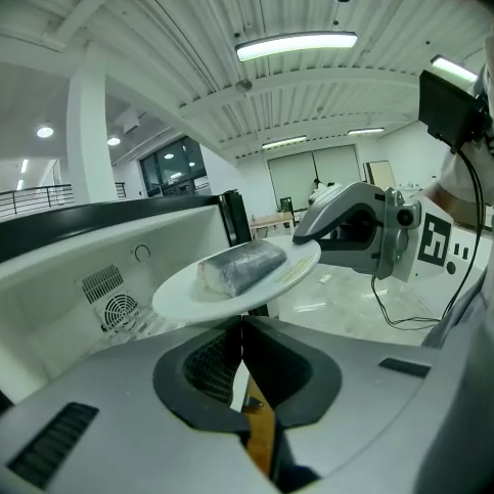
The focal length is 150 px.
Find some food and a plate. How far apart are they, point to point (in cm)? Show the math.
Food: pixel (241, 268), depth ≈ 11.3 cm
Plate: pixel (189, 296), depth ≈ 12.2 cm
Offset across the image ≈ 5.1 cm
Depth offset = 12.2 - 11.3 = 0.9 cm
Straight-line distance = √(offset across the image² + depth offset²) = √(5.1² + 0.9²) = 5.2 cm
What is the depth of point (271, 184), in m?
5.347
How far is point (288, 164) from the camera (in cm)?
507.4
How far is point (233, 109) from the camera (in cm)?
228.1
